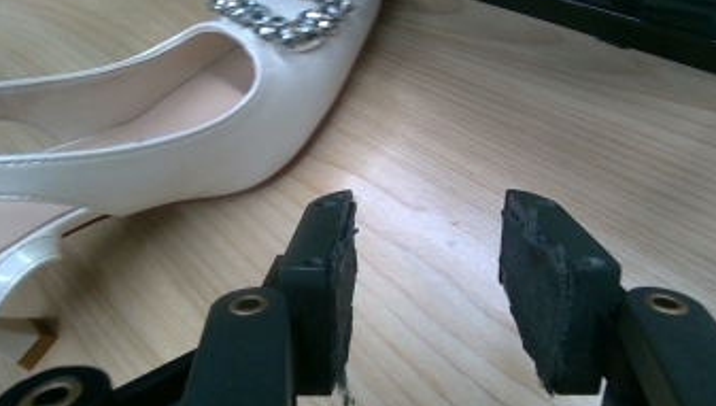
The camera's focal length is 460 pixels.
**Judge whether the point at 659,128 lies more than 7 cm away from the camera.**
yes

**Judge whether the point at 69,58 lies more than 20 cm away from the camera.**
yes

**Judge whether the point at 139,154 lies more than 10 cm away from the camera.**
yes

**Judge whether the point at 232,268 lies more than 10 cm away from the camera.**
yes

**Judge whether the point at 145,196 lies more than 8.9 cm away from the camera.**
yes

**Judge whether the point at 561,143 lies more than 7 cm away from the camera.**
yes

